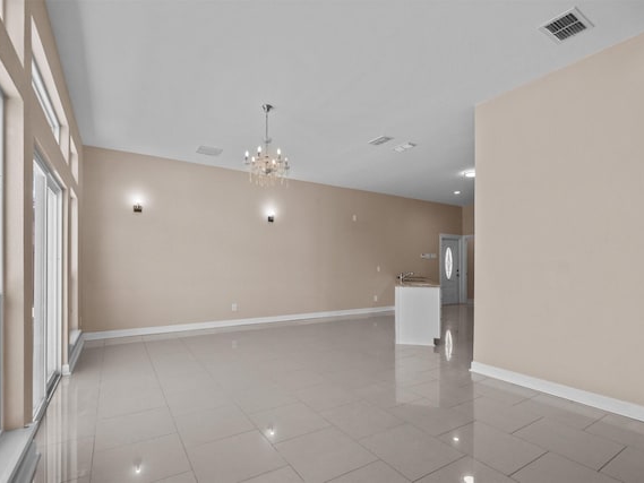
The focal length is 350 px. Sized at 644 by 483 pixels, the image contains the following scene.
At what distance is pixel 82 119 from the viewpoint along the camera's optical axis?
4.62 m

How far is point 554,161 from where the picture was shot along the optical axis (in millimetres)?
3629

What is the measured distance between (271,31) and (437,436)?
11.4ft

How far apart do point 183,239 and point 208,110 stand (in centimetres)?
291

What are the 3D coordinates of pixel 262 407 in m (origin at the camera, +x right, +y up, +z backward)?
(-0.55, -1.52, -3.23)

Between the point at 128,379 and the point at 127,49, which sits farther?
the point at 128,379

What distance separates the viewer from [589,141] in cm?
338

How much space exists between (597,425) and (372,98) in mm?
3722

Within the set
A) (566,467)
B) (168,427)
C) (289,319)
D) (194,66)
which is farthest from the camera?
(289,319)

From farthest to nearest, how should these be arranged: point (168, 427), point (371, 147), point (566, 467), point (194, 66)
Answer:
point (371, 147)
point (194, 66)
point (168, 427)
point (566, 467)

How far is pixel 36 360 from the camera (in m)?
3.10

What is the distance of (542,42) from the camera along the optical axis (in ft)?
10.2

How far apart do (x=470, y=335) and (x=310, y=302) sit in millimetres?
3357

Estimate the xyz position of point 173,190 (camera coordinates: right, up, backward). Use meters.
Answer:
(-2.72, 0.93, -6.42)

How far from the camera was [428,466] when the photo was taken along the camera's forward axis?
233cm

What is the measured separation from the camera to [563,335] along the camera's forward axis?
3.51m

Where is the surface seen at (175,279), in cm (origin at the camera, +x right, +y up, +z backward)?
(-266, -70, -640)

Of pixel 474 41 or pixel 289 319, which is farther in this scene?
pixel 289 319

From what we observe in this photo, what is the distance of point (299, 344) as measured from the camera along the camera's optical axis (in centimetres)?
566

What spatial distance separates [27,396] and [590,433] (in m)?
4.04

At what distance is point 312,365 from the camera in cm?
453

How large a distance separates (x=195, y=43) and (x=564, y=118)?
3558 millimetres

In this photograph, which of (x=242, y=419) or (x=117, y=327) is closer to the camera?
(x=242, y=419)
